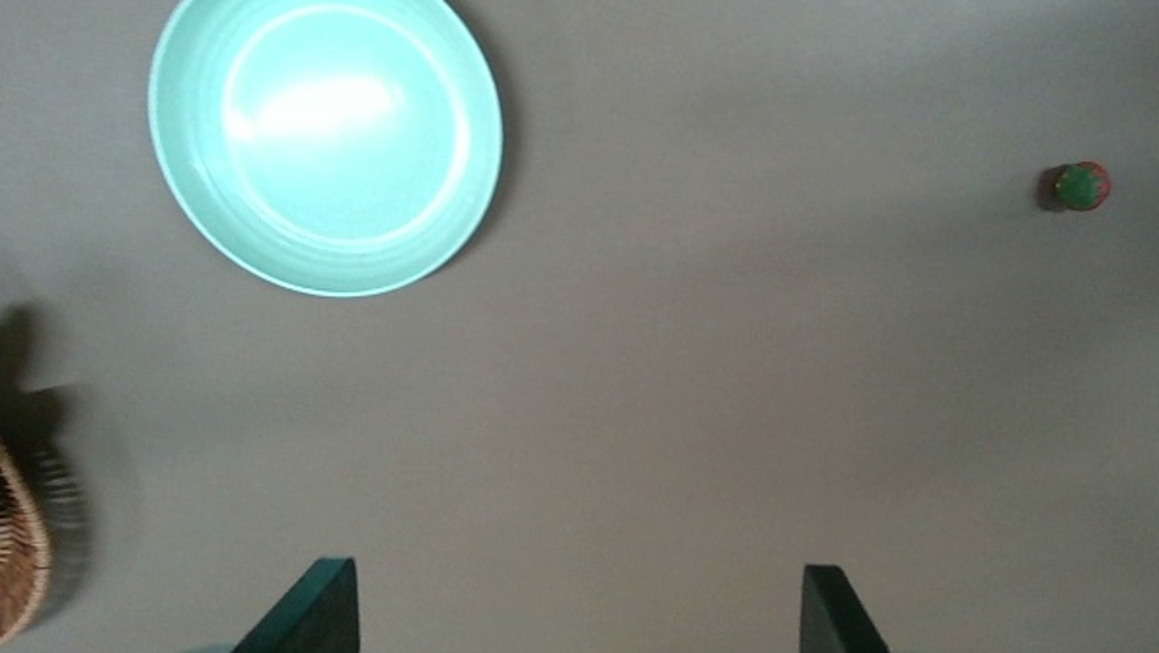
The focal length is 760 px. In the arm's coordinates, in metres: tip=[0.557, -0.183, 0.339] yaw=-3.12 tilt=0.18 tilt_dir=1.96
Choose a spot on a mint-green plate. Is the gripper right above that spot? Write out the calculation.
Mint-green plate: pixel (328, 117)
Where the gripper would land: (578, 283)
Gap right in the image ≈ -0.147 m
Gap up in the image ≈ 0.107 m
Image right, in the arm's axes = (cos(yaw), sin(yaw)) = (cos(-3.12), sin(-3.12)) = (-1.000, -0.022)
Image up, in the arm's axes = (-sin(yaw), cos(yaw)) = (0.022, -1.000)
Move = gap right × image right + gap up × image up = -0.147 × (-1.000, -0.022) + 0.107 × (0.022, -1.000) = (0.149, -0.104) m
Goal = tip + move = (0.557, -0.183) + (0.149, -0.104) = (0.706, -0.287) m
Distance to move = √(0.149² + (-0.104)²) = 0.182 m
Lined up (within 0.02 m)? 0.182 ≥ 0.02, so no
